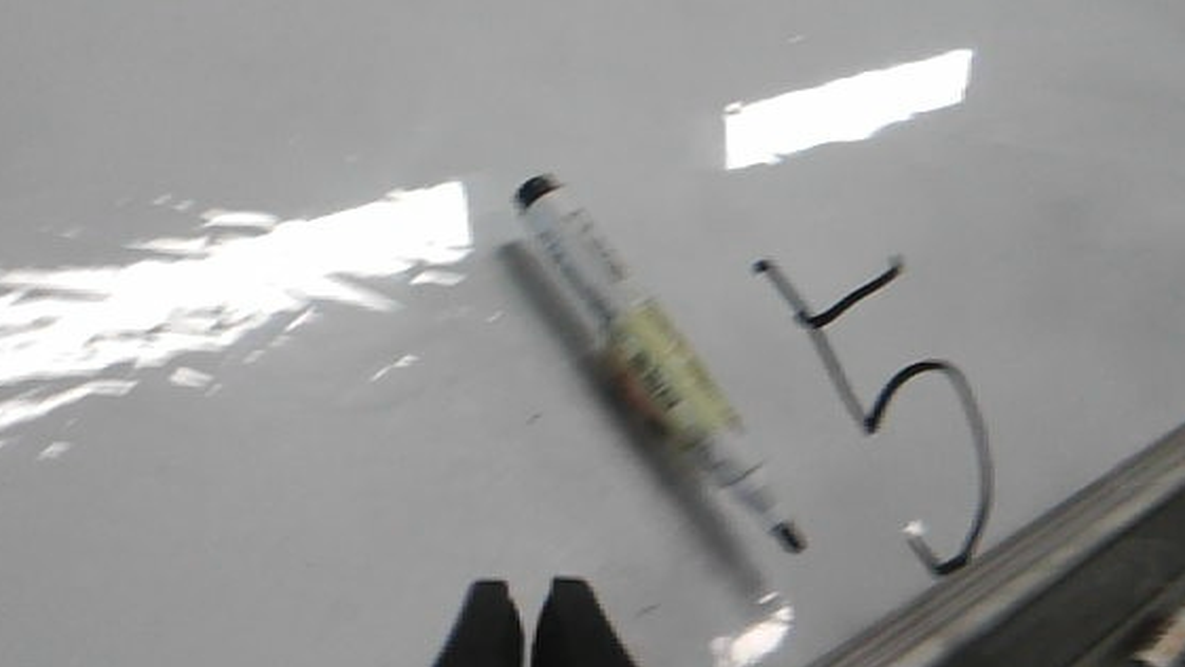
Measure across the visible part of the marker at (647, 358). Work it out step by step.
Physical span ≈ 13.1 cm
Endpoints: (521, 188), (788, 549)
Span in pixels = √((788 - 521)² + (549 - 188)²) = 449 px
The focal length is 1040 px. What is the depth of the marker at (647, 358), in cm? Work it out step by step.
Distance from the camera = focal length · physical span / span in pixels = 1040 · 13.1 / 449 = 30.3 cm
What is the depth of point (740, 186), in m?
0.366
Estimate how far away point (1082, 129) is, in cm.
46.7
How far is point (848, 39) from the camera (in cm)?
43.0
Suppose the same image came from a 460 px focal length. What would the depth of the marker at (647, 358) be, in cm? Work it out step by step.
Distance from the camera = focal length · physical span / span in pixels = 460 · 13.1 / 449 = 13.4 cm
